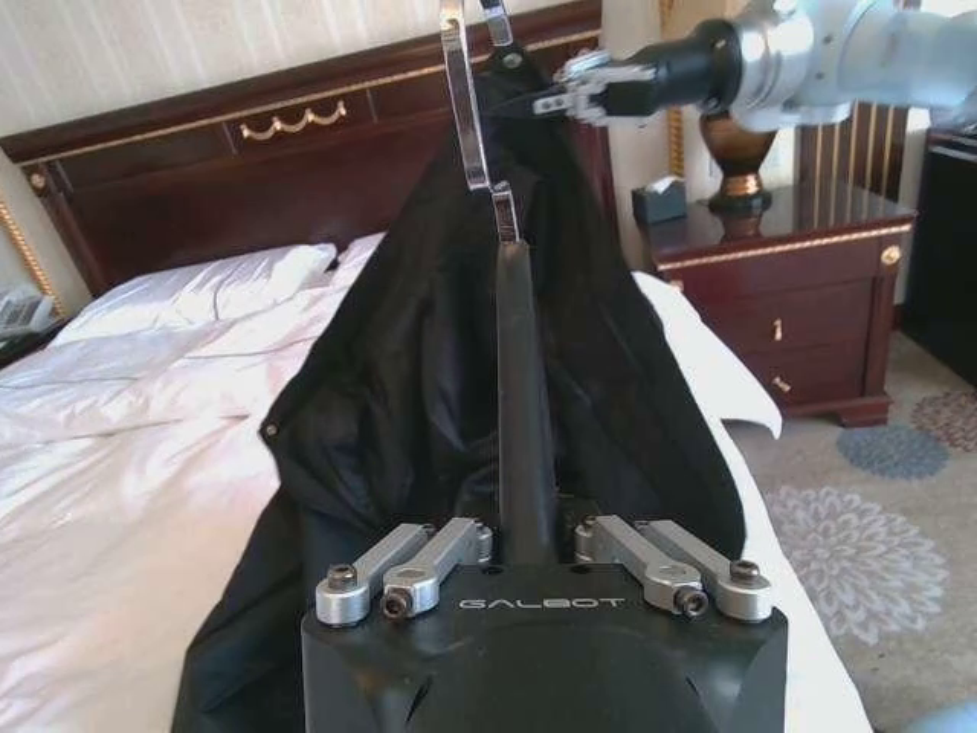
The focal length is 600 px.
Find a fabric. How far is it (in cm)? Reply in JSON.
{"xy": [238, 286], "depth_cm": 179.0}
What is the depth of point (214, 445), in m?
1.04
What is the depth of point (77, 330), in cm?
180.6
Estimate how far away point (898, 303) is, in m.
2.03
